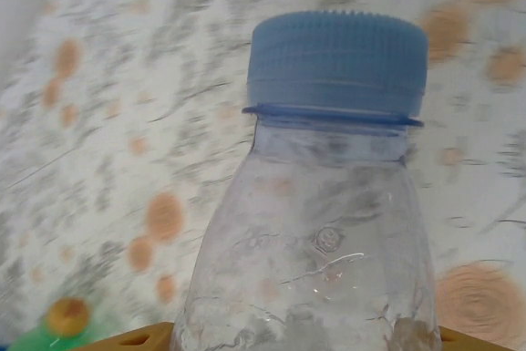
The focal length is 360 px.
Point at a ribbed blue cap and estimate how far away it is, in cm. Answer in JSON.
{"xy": [359, 62], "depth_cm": 7.4}
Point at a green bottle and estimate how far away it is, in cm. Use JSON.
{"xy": [66, 329], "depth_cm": 27.8}
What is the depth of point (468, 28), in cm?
18.0
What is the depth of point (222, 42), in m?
0.254
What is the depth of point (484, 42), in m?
0.176
